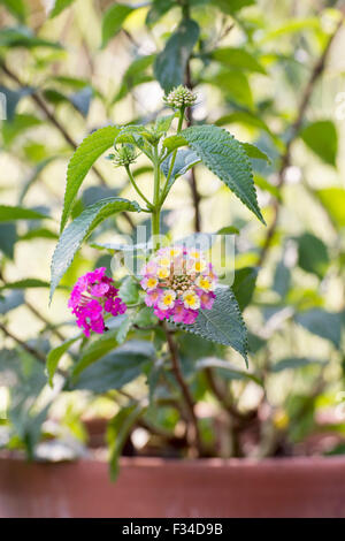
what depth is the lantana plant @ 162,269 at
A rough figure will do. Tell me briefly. About 37cm.
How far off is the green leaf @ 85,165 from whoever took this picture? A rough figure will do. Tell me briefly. 38cm or so.
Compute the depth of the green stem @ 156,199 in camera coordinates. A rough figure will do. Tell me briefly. Depth: 38cm.
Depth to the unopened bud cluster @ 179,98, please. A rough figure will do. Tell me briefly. Somewhere near 38cm.
